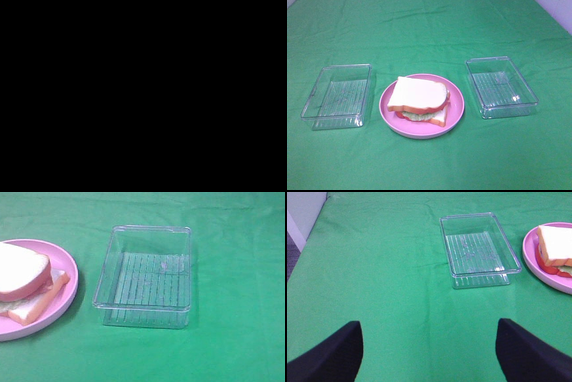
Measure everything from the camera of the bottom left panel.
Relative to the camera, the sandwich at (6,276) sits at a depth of 46.2 cm.
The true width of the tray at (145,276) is 14.8 cm.
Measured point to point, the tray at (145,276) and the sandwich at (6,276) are 20.6 cm apart.
